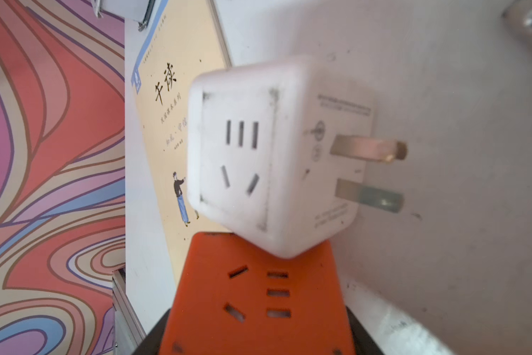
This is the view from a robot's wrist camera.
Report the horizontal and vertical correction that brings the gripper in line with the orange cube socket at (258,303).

0.0 centimeters right and 2.5 centimeters up in the end effector's frame.

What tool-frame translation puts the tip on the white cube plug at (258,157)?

0.0 centimeters right, 6.1 centimeters up and 0.9 centimeters forward in the hand's frame.

